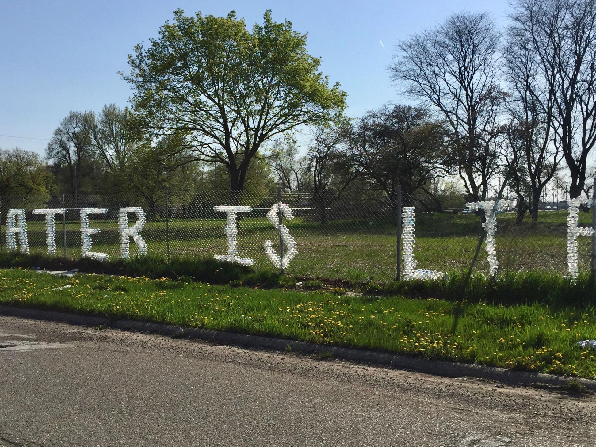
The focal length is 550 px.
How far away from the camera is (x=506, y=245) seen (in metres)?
8.41

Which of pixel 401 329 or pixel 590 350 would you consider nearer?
pixel 590 350

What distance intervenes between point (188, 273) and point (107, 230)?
3254 millimetres

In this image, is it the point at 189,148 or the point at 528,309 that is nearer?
the point at 528,309

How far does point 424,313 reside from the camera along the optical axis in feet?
23.3

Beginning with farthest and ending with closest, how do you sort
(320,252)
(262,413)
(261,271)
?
(320,252) → (261,271) → (262,413)

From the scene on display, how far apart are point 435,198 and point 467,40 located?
22277 mm

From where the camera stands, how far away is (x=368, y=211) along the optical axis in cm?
948

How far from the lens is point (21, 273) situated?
12290mm

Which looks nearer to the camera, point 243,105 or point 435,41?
point 243,105

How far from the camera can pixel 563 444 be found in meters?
3.71

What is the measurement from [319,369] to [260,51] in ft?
88.4

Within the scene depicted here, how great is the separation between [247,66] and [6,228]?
17.5 m

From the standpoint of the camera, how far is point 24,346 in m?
6.76

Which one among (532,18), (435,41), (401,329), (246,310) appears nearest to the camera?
(401,329)

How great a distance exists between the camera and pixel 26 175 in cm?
5140

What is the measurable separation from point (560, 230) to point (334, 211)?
3698 millimetres

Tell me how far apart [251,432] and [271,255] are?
6911 millimetres

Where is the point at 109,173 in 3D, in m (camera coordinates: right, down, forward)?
(-19.95, -5.31, 58.88)

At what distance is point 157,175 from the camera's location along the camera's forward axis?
33.8 metres

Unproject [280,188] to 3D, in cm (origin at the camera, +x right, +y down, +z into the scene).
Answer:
(-32, -64, 1015)

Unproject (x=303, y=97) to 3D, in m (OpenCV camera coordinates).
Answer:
(0.34, -7.04, 30.85)

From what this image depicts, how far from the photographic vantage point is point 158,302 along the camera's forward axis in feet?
28.0
